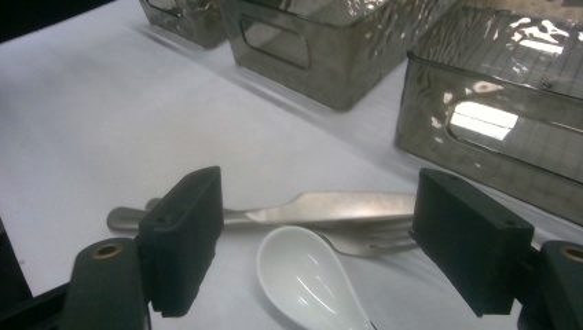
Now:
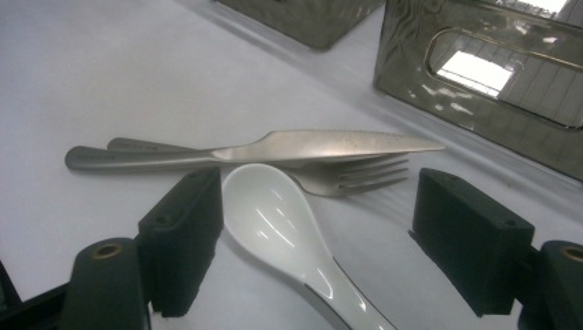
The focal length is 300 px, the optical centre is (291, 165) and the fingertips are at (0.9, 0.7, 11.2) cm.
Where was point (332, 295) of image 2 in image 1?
out of view
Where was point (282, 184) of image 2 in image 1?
[316, 246]
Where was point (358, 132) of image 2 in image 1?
[386, 193]
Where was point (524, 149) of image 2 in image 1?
[550, 206]
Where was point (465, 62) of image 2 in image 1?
[482, 127]
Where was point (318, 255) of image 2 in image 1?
[355, 318]
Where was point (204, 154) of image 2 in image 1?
[238, 215]
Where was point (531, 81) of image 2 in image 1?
[547, 145]
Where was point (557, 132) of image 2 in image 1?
[581, 191]
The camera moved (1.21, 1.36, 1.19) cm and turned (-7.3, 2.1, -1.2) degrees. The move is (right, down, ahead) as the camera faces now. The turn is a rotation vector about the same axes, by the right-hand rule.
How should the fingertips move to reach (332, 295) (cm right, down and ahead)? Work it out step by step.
Match in image 1: out of view, so can't triangulate
Depth ≈ 14.0 cm
Right of the camera = (x − centre x) × depth / focal length = (332 − 291) × 14.0 / 300 = 1.9 cm
Down from the camera = (y − centre y) × depth / focal length = (295 − 165) × 14.0 / 300 = 6.1 cm
Offset = (right, down, depth) − fingertips = (1.9, 6.1, 14.0) − (0.9, 0.7, 11.2) = (1.0, 5.4, 2.8) cm
Between the fingers? no
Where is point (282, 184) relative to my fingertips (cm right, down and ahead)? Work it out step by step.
Match in image 1: (316, 246)
Lens distortion: small
Without the rotation = (316, 246) rotated by (7.3, -2.1, 1.2) degrees = (303, 206)
Parallax in y = 206 − 184 = 22 px
Pixels from centre = 206 − 165 = 41 px
Depth = (focal length × move down − pixels from centre × move ahead) / parallax = (300 × 1.36 − 41 × 1.19) / 22 = (408 − 48.79) / 22 = 359.21 / 22 = 16.3 cm
Right of the camera = (x − centre x) × depth / focal length = (282 − 291) × 16.3 / 300 = -0.5 cm
Down from the camera = (y − centre y) × depth / focal length = (184 − 165) × 16.3 / 300 = 1.0 cm
Offset = (right, down, depth) − fingertips = (-0.5, 1.0, 16.3) − (0.9, 0.7, 11.2) = (-1.4, 0.3, 5.1) cm
Between the fingers? no
